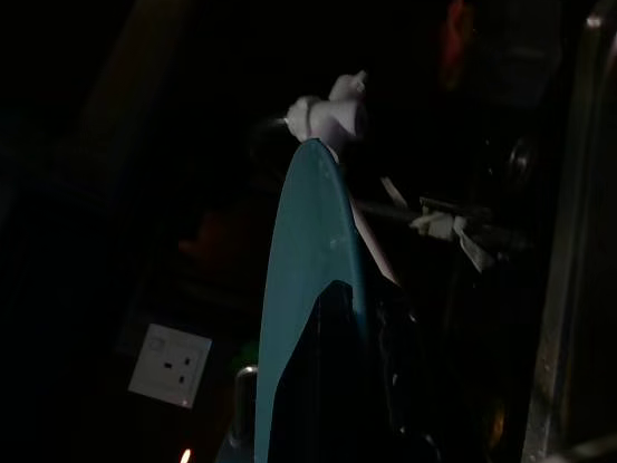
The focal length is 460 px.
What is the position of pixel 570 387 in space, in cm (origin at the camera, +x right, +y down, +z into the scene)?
(22.7, 13.5, 37.9)

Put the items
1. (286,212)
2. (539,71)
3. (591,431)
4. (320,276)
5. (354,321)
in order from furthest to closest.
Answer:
(539,71) > (591,431) > (286,212) > (320,276) > (354,321)

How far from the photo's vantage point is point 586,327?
0.392m

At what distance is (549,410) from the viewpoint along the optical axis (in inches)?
15.04

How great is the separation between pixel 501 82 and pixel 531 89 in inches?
1.46

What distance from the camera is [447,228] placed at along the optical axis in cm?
48.3

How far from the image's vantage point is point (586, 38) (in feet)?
1.603

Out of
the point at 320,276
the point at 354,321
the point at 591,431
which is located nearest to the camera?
the point at 354,321

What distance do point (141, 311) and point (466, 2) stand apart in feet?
1.811

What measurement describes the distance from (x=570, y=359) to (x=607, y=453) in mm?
79

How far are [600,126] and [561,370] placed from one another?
24.7cm

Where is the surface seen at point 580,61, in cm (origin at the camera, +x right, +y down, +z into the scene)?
(30.3, -18.9, 48.4)

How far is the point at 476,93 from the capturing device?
1.849 ft

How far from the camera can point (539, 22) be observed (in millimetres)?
531

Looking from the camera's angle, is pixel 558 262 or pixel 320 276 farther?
pixel 558 262

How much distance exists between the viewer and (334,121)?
349 millimetres

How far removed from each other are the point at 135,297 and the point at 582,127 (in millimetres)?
552

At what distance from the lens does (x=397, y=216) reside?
509mm

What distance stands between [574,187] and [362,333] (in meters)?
0.443

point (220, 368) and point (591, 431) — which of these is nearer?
point (591, 431)

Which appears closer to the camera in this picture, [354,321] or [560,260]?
[354,321]

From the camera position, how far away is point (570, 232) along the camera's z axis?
425 mm

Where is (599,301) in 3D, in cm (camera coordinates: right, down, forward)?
(26.5, 6.4, 39.7)
